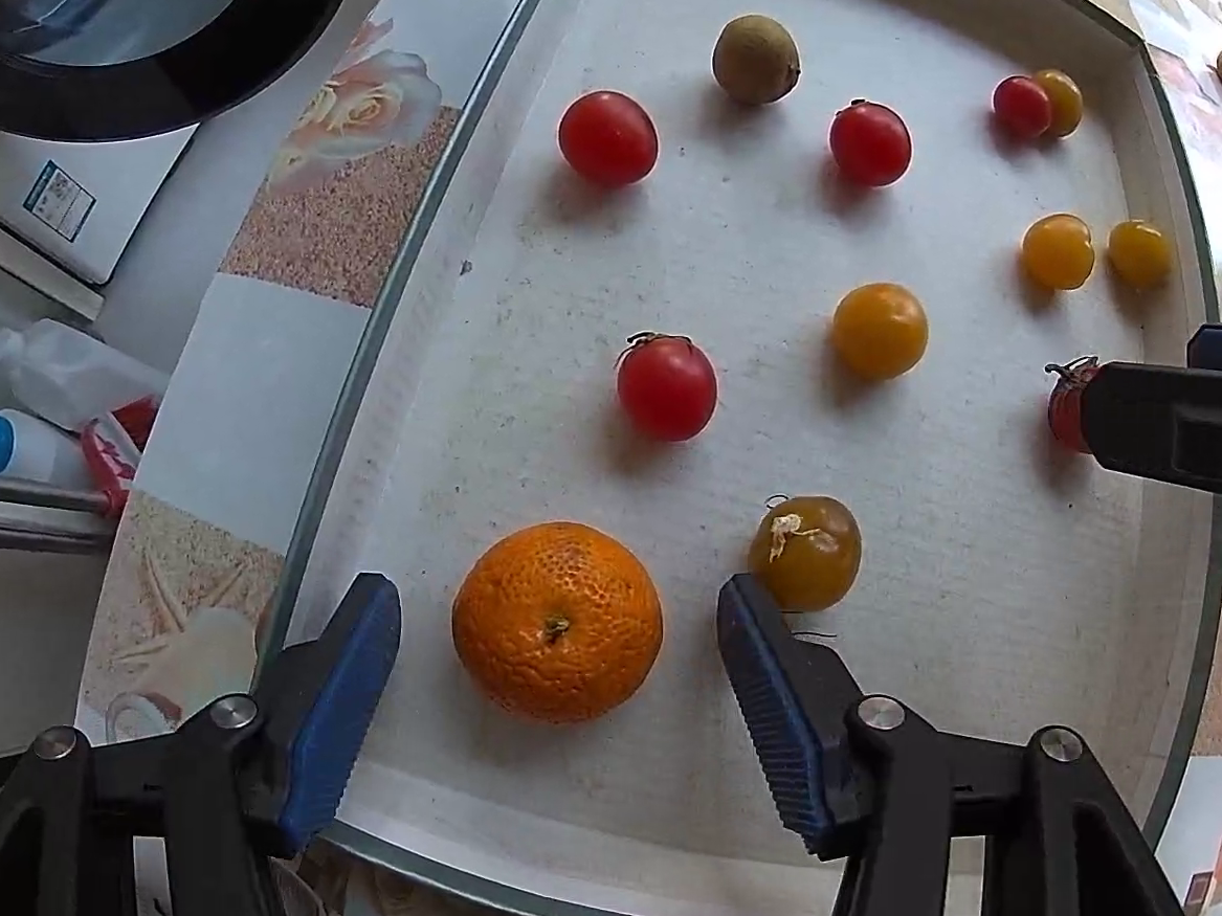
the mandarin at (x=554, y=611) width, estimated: 3.5 centimetres
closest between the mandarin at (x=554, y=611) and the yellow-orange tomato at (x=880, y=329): The mandarin
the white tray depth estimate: 12.5 centimetres
